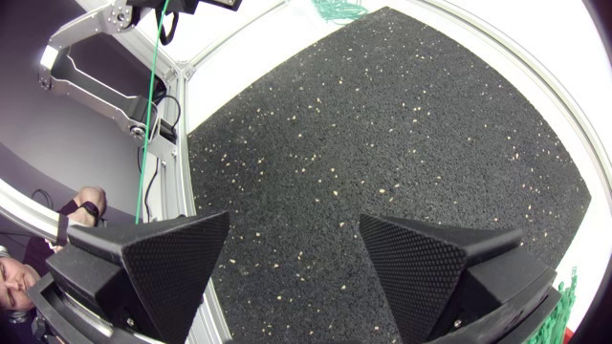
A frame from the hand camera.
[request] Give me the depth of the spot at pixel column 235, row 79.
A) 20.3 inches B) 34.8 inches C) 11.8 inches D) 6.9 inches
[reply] A) 20.3 inches
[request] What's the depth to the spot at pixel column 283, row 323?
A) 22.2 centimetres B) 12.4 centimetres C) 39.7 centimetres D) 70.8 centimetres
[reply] A) 22.2 centimetres
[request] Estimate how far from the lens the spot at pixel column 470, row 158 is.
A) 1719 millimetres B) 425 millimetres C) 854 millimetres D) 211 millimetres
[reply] D) 211 millimetres
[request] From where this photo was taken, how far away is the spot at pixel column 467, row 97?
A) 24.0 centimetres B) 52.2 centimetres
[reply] A) 24.0 centimetres
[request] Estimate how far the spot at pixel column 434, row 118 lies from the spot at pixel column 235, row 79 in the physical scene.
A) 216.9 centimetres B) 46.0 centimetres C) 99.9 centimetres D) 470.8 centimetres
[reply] B) 46.0 centimetres
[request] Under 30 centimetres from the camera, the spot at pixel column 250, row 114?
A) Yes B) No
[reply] B) No
